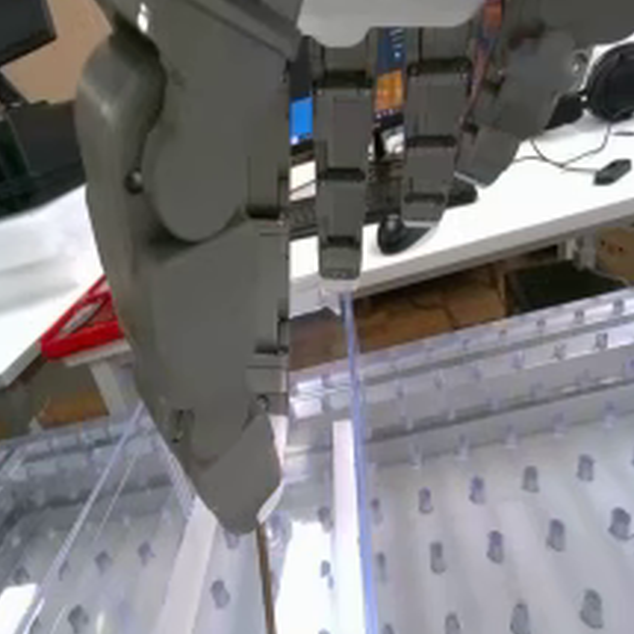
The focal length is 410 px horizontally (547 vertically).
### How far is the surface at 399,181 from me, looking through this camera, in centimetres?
80.3cm

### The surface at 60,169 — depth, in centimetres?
93.9cm

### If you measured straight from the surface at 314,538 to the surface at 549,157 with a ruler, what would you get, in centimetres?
73.9cm

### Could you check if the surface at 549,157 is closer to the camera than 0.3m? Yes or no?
No

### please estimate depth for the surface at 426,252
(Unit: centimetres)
56.4cm

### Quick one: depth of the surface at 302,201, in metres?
0.875m

